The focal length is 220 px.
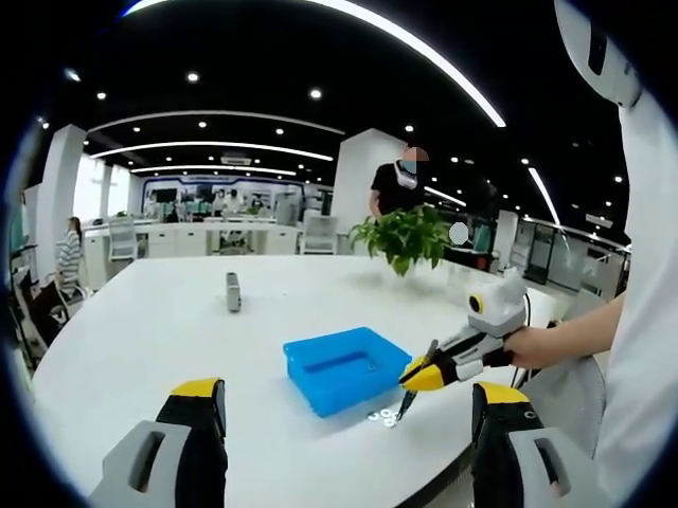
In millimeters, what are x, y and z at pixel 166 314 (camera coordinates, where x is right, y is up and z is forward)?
(-437, -92, 390)

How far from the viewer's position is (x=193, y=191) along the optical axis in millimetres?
4273

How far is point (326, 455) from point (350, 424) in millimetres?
59

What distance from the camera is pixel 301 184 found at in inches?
215.39

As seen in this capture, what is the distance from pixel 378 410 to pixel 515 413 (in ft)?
0.828

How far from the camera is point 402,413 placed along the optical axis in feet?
0.837

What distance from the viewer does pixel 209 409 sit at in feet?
0.207

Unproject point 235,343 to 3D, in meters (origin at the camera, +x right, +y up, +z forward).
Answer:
(-0.219, -0.127, 0.368)

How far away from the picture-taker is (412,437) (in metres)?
0.224

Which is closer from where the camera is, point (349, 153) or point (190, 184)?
point (349, 153)

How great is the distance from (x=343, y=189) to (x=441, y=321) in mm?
3357

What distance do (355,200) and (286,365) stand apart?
317.7 cm

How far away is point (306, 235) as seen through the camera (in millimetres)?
2925

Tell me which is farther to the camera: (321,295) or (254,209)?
(254,209)

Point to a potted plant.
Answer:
[408, 236]

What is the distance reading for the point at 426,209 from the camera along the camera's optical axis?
2.605 feet

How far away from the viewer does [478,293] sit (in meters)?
0.240

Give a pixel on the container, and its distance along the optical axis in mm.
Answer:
(341, 365), 361 mm

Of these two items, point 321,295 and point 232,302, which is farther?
point 321,295
